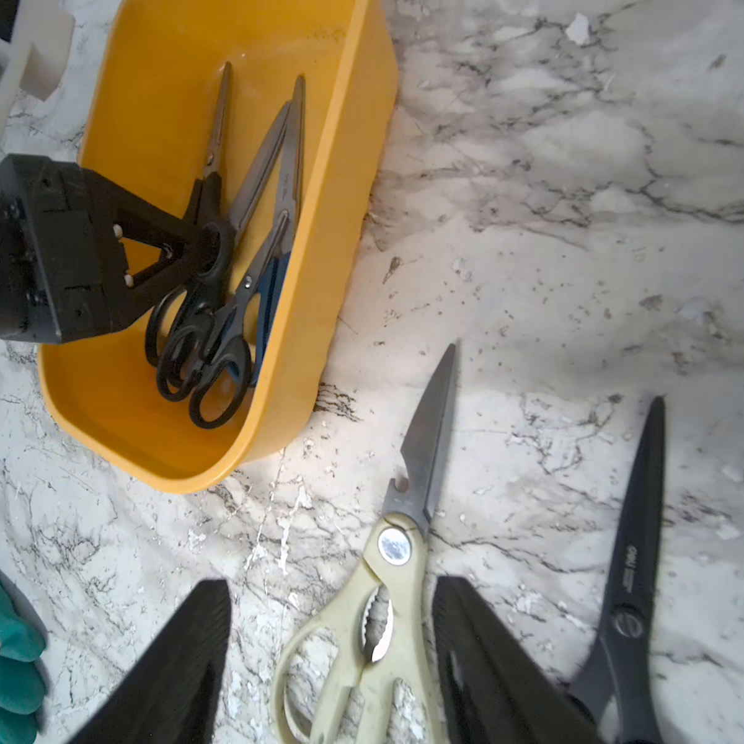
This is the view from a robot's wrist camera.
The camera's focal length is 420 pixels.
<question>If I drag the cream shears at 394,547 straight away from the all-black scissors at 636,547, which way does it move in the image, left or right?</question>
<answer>left</answer>
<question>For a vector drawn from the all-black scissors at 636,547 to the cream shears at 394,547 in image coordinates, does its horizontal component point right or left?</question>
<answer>left</answer>
